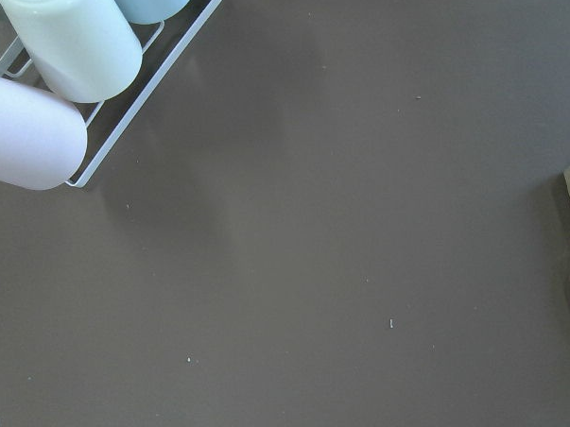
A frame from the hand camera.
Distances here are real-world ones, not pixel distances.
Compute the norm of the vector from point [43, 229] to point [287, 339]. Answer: about 9.8 inches
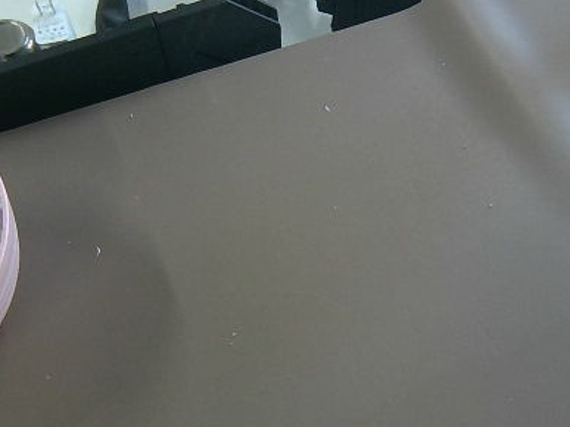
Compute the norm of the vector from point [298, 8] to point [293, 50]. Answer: about 6.4 inches
